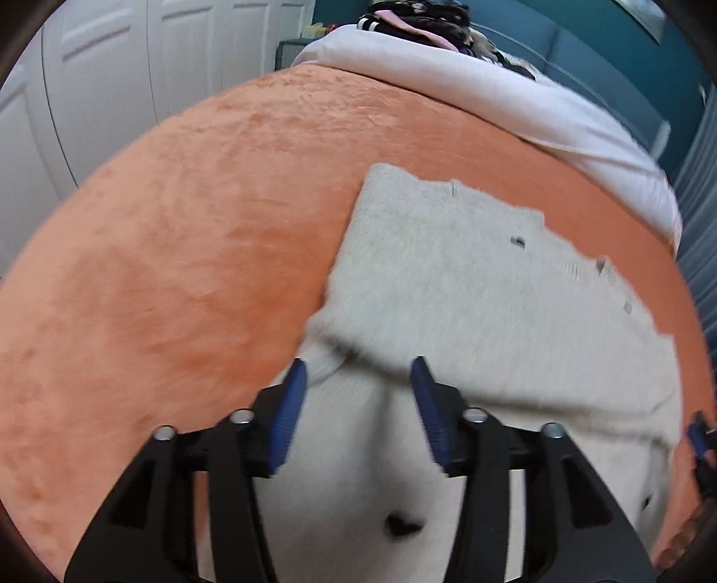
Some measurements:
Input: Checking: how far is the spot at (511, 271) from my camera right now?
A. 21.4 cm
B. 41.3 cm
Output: A
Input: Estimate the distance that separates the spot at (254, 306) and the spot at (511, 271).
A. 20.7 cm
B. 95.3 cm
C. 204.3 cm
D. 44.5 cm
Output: A
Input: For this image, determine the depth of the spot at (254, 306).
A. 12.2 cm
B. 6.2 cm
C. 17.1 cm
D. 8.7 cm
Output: C
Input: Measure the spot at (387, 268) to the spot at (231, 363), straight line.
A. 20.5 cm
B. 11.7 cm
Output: B
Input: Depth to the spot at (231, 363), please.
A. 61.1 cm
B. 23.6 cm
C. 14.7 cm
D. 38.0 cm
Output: C
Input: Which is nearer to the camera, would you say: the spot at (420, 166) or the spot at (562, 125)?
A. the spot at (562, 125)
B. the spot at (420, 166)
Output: B
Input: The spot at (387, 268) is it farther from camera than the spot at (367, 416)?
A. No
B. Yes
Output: B
